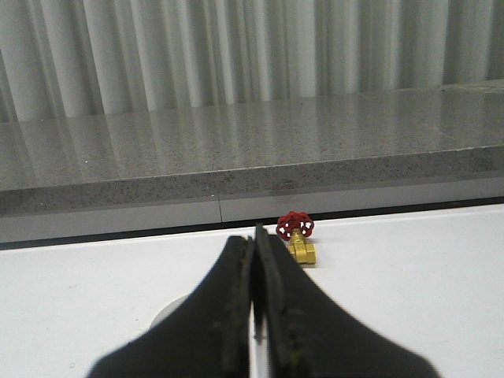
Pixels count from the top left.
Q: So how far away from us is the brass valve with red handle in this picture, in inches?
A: approx. 20.6 inches
